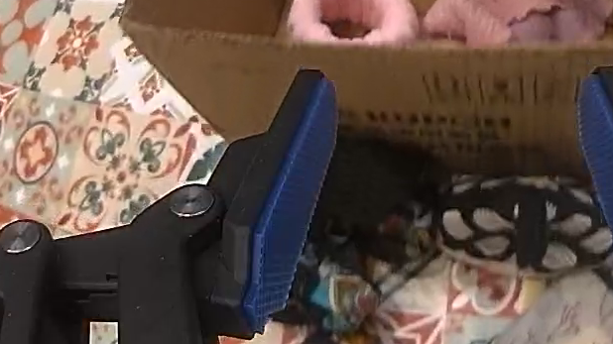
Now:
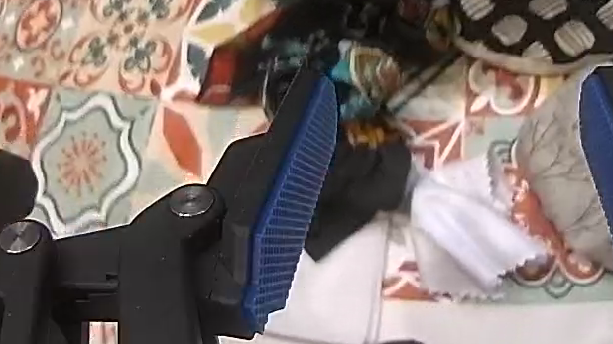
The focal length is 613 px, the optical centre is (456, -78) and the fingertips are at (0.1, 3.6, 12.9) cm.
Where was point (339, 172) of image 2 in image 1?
out of view
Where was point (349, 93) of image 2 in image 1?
[329, 315]
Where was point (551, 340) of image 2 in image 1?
out of view
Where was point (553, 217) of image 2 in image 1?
out of view
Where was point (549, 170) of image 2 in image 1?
out of view
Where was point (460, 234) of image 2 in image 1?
out of view
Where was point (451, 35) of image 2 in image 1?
[433, 245]
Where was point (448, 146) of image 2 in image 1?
[428, 341]
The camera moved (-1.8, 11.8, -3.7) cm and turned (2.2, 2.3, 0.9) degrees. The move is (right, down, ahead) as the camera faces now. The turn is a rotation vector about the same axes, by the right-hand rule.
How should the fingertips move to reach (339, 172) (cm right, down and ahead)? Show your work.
Same point in image 1: out of view, so can't triangulate
Depth ≈ 26.2 cm
Right of the camera ≈ -5.4 cm
Down from the camera ≈ 11.5 cm
Offset = (right, down, depth) - fingertips = (-5.4, 11.5, 26.2) - (0.1, 3.6, 12.9) = (-5.5, 7.9, 13.3) cm
Between the fingers? no
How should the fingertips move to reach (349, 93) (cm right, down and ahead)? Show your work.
Same point in image 1: (329, 315)
Lens distortion: too large to triangulate
Depth ≈ 26.9 cm
Right of the camera ≈ -4.9 cm
Down from the camera ≈ 7.8 cm
Offset = (right, down, depth) - fingertips = (-4.9, 7.8, 26.9) - (0.1, 3.6, 12.9) = (-5.0, 4.2, 14.0) cm
Between the fingers? no
